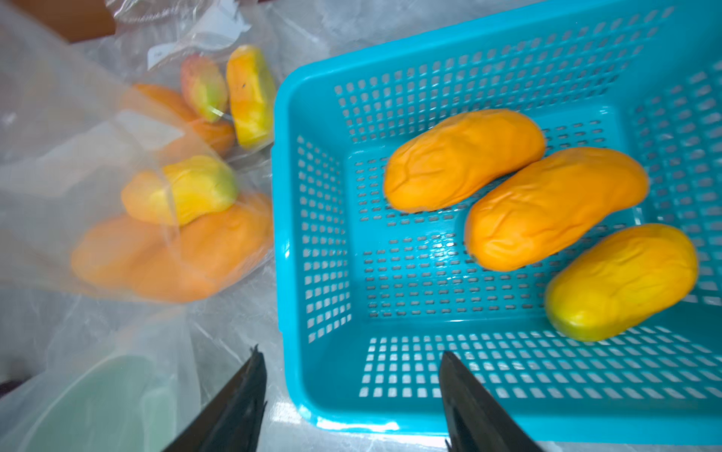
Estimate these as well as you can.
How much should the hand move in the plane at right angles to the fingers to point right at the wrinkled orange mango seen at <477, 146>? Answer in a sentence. To aim the arm at the wrinkled orange mango seen at <477, 146>, jog it 11 cm to the right and 4 cm up.
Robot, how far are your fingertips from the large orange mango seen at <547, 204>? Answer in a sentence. The large orange mango seen at <547, 204> lies roughly 20 cm from the fingertips.
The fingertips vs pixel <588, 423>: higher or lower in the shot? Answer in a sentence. In the shot, the fingertips appear higher than pixel <588, 423>.
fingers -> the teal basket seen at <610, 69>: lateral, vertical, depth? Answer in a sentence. Relative to the gripper's fingertips, the teal basket seen at <610, 69> is positioned 22 cm to the right, 10 cm up and 19 cm forward.
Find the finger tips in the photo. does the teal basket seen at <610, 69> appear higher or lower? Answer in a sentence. The teal basket seen at <610, 69> is higher in the photo.
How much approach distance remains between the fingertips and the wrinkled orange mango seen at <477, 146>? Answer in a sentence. Measured along the approach axis, the fingertips are short of the wrinkled orange mango seen at <477, 146> by 17 cm.
